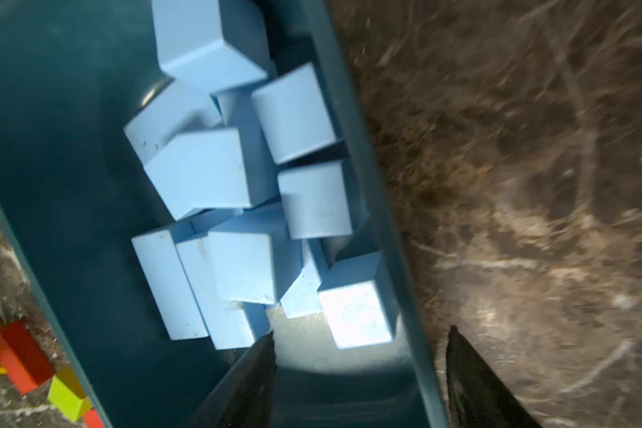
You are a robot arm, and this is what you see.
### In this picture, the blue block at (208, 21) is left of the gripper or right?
left

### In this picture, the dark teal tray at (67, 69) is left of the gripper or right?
left

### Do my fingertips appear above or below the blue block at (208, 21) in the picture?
below

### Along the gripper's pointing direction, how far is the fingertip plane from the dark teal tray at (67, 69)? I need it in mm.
68 mm

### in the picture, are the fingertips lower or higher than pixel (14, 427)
higher

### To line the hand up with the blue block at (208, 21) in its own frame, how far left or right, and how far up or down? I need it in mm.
left by 53 mm; up by 96 mm

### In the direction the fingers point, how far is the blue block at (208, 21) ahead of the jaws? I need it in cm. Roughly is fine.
5 cm

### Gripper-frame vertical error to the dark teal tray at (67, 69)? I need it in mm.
up by 81 mm

